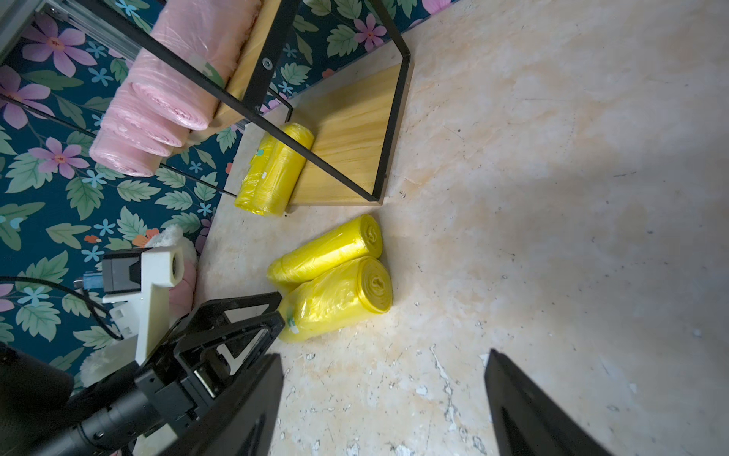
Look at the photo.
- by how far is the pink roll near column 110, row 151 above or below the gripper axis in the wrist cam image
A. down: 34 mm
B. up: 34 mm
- B. up: 34 mm
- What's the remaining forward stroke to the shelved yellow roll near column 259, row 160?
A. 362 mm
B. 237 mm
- A. 362 mm
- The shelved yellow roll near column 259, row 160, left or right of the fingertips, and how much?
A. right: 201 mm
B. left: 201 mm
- B. left: 201 mm
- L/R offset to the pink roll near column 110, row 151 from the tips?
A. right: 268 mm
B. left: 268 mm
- B. left: 268 mm
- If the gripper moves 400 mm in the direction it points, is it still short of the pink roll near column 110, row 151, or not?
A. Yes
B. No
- B. No
